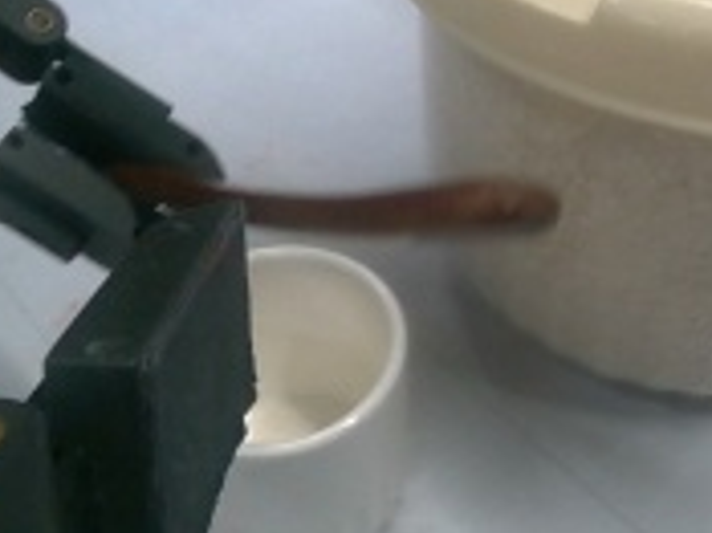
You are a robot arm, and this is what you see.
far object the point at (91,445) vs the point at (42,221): the point at (42,221)
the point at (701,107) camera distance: 0.165 metres
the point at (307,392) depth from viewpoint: 0.271 metres
